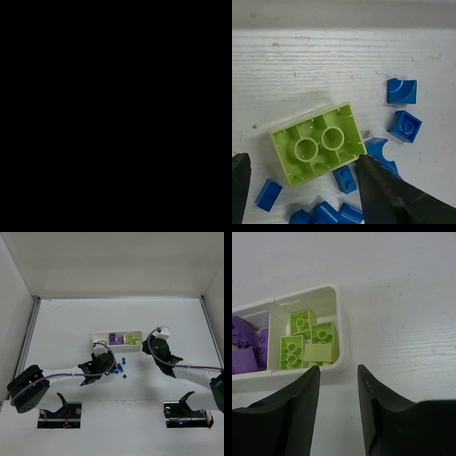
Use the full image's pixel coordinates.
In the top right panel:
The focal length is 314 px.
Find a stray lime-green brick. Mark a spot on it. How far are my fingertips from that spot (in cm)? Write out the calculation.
Where the fingertips would meet: at (307, 160), depth ≈ 14.9 cm
Stray lime-green brick: at (318, 142), depth ≈ 16.8 cm
Forward = object depth - fingertip depth = 16.8 - 14.9 = 1.9 cm
Right of the fingertips ≈ 0.5 cm
Down from the fingertips ≈ -0.8 cm
Straight-line distance = sqrt(forward^2 + right^2 + down^2) = sqrt(1.9^2 + 0.5^2 + (-0.8)^2) = 2.1 cm
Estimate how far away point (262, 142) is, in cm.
17.8
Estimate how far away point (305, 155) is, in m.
0.17
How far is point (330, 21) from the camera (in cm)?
19.0
